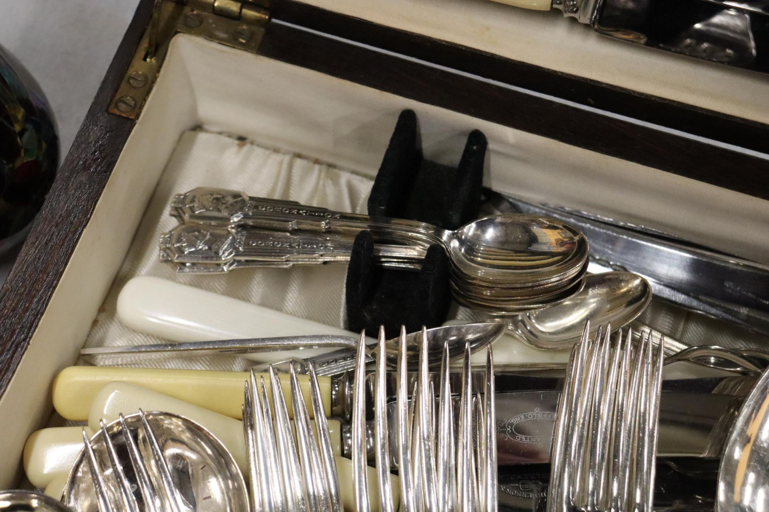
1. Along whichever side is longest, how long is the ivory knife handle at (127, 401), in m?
0.087 meters
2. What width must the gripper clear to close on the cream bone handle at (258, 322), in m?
0.016 meters
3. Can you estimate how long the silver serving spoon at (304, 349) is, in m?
0.126 meters
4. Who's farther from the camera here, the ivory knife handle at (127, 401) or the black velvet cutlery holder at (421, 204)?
the black velvet cutlery holder
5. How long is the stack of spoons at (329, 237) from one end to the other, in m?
0.131 meters
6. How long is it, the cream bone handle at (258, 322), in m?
0.136 meters
